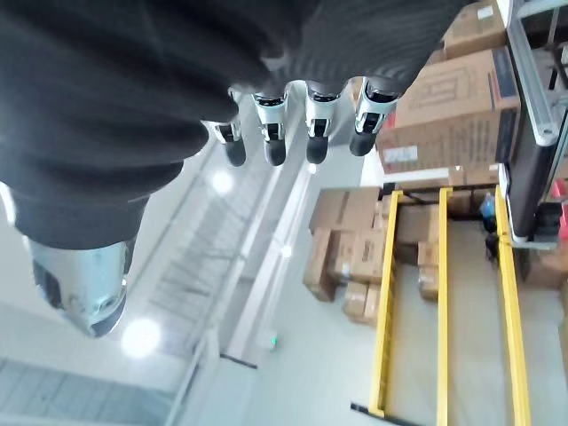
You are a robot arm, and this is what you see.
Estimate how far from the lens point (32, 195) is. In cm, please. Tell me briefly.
About 7.9cm from the camera.
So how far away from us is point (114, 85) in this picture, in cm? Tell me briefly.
Somewhere near 5.1cm.
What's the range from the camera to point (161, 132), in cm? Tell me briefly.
I'd estimate 6.5cm.
